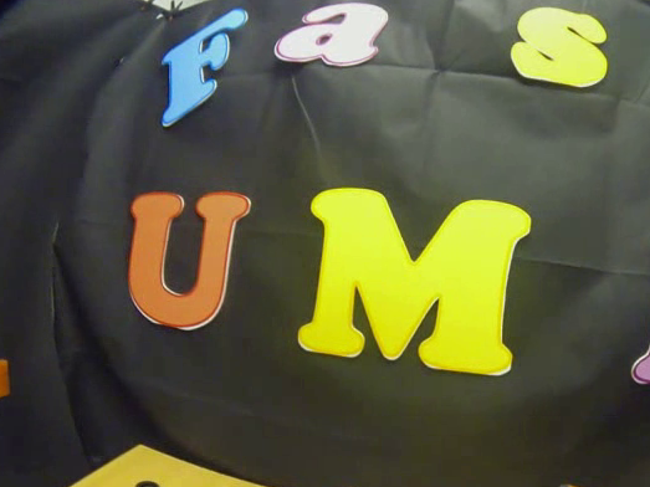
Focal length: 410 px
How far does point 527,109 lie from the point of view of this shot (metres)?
0.625 m
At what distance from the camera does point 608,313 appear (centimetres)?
53.0 cm
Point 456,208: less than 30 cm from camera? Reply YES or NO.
NO
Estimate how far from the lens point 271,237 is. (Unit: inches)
28.9 in
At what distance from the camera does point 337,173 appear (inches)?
27.6 in
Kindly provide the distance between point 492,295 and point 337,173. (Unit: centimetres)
35.8 cm
